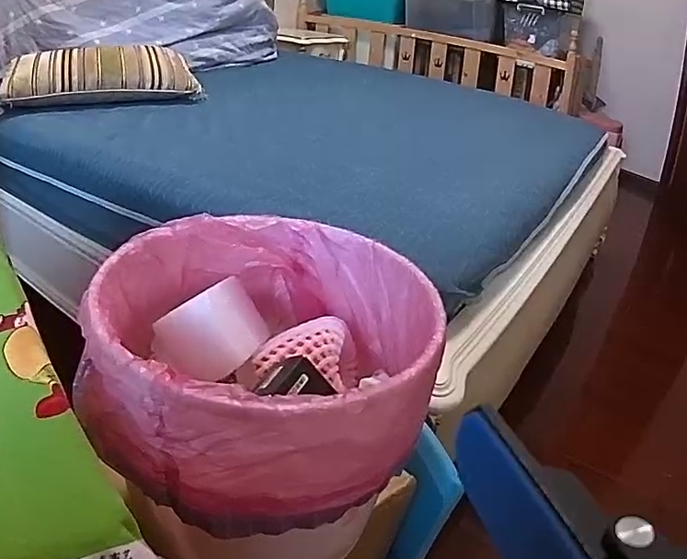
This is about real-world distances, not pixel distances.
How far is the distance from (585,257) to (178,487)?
4.730 ft

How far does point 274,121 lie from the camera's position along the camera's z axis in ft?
4.32

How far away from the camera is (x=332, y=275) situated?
458mm

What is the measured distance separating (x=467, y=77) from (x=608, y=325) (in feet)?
5.48

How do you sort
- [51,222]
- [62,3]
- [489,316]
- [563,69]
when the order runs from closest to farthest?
[489,316]
[51,222]
[62,3]
[563,69]

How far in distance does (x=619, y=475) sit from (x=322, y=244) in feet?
3.96

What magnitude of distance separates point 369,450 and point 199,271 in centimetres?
21.8

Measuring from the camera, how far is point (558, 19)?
2625 mm

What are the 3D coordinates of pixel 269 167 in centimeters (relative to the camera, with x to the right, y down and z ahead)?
(-13.3, -20.4, 101.7)

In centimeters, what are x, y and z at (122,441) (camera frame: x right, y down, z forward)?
(-12.7, 9.8, 30.8)

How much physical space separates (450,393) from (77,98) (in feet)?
3.81

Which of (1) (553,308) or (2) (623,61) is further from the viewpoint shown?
(2) (623,61)

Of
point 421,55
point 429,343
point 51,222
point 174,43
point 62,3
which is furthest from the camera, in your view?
point 421,55

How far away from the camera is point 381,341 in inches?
16.89

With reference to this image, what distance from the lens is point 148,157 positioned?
1.00m

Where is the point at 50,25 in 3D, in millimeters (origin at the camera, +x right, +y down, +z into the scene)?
(-905, -821, 1505)

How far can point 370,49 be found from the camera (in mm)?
3279

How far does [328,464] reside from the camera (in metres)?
0.29

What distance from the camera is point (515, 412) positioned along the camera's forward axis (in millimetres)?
1449

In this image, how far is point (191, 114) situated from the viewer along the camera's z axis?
130.8 centimetres

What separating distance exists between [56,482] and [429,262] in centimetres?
61.7

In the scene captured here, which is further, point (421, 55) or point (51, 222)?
point (421, 55)

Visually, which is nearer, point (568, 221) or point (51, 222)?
point (51, 222)
